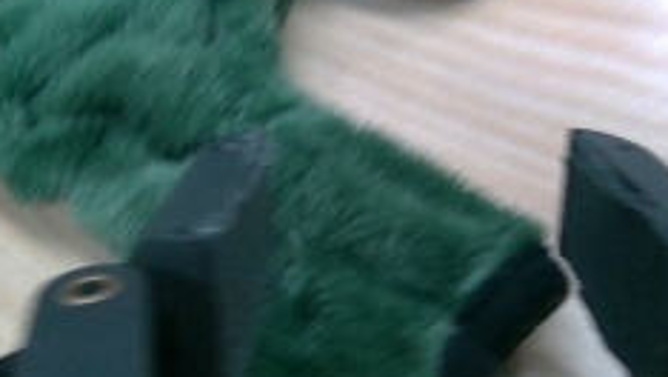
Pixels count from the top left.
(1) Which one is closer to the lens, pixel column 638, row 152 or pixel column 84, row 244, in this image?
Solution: pixel column 638, row 152
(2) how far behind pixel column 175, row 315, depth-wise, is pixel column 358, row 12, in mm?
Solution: 109
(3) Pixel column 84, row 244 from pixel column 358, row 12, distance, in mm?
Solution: 97
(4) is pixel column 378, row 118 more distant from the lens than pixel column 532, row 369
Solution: yes
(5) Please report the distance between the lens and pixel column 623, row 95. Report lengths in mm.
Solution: 150
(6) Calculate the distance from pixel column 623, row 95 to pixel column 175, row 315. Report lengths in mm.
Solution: 125
